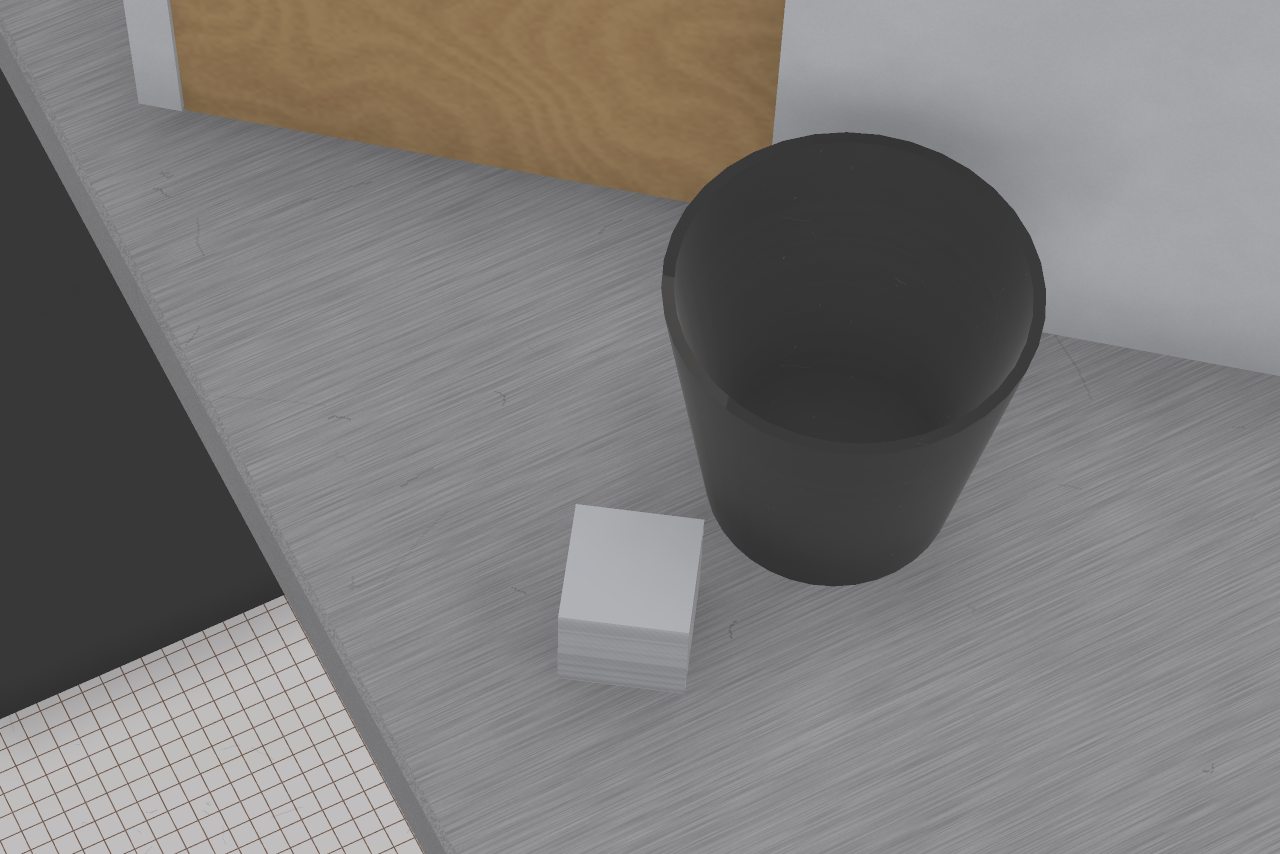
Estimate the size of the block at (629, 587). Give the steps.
Physical size: about 4.4 cm
Edges: (618, 685), (639, 512)
Size in pixels = sqrt((639 - 618)^2 + (685 - 512)^2) = 174 px
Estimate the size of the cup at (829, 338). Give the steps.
Physical size: about 11.1 cm
Edges: (725, 532), (931, 149)
Size in pixels = sqrt((931 - 725)^2 + (532 - 149)^2) = 435 px
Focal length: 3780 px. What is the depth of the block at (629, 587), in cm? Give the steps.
Depth = focal length * physical size / size in pixels = 3780 * 4.4 / 174 = 95.6 cm
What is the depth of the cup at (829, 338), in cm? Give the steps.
Depth = focal length * physical size / size in pixels = 3780 * 11.1 / 435 = 96.5 cm
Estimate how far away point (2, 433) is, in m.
1.762
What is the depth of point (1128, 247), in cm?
95.6
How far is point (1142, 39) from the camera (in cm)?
88.5
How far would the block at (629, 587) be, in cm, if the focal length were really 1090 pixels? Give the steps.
Depth = focal length * physical size / size in pixels = 1090 * 4.4 / 174 = 27.6 cm
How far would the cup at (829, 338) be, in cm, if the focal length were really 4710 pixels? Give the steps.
Depth = focal length * physical size / size in pixels = 4710 * 11.1 / 435 = 120.2 cm
